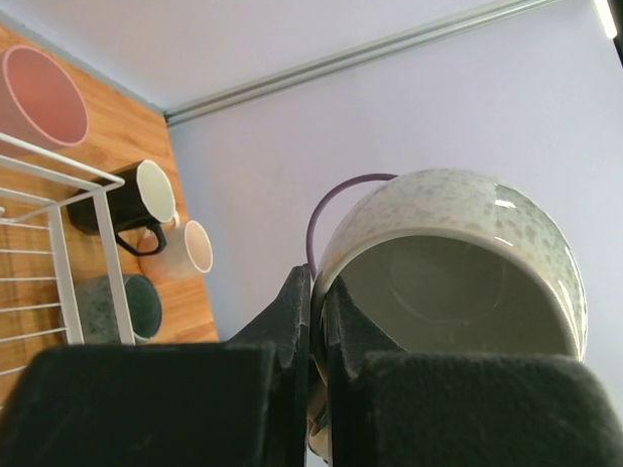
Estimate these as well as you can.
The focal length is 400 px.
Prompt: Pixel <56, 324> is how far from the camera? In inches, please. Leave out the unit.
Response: 17

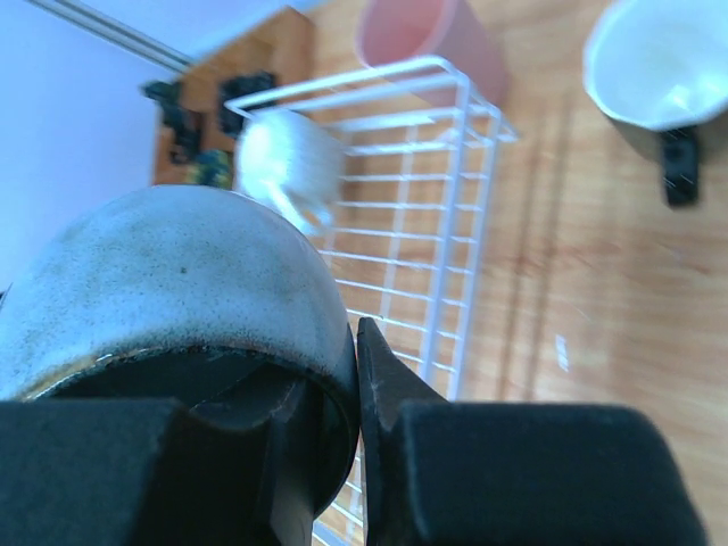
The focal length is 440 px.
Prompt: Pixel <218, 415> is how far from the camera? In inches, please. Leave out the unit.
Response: 3

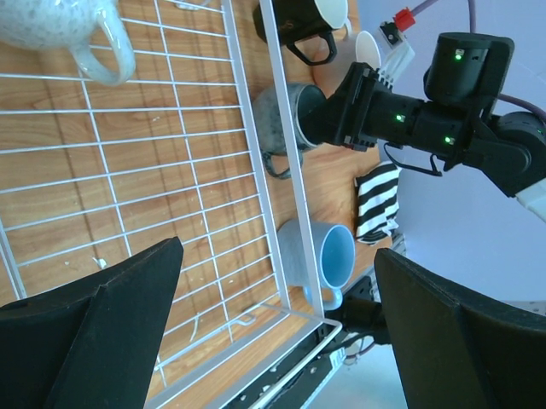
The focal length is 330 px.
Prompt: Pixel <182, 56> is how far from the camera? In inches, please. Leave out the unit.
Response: 15

